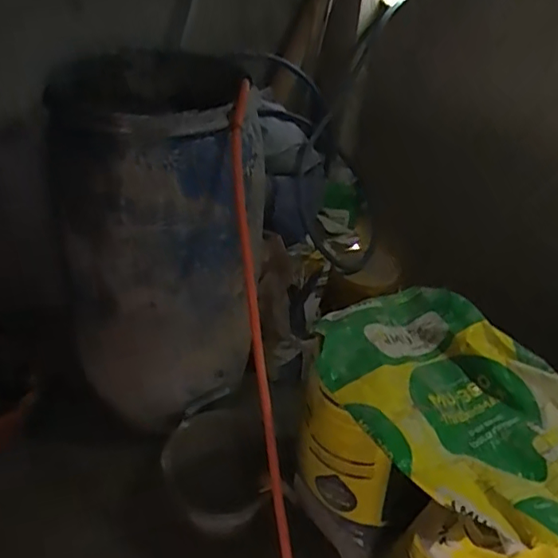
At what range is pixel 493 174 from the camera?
1489mm

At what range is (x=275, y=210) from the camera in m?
1.61

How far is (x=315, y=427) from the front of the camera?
3.828 ft

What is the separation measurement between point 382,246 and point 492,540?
109.3cm

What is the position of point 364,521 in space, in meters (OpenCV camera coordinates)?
(0.187, 0.531, 1.255)

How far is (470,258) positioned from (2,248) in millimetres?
1199

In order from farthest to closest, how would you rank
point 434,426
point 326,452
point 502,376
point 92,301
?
point 92,301 → point 326,452 → point 502,376 → point 434,426

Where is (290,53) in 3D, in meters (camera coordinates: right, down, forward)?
(0.037, -0.714, 1.814)

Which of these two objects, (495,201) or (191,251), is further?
(495,201)

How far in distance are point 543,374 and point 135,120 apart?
2.862ft

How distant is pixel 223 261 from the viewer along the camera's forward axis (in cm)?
132.0

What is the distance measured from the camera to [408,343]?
1128mm

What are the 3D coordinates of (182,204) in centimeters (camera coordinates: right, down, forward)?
(-18.8, -14.4, 111.2)

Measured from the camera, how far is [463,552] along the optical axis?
863 mm

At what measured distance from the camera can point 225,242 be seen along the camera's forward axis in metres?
1.26

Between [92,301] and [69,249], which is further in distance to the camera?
[92,301]

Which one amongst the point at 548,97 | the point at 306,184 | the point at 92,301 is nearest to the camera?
the point at 548,97

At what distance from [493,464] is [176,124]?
84.5 centimetres

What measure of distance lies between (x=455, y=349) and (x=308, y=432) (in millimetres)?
347

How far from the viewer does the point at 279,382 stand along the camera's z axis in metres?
1.89

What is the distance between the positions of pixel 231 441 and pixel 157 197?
723 mm

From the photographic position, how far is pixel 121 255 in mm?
1268

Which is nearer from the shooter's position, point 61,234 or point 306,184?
point 61,234
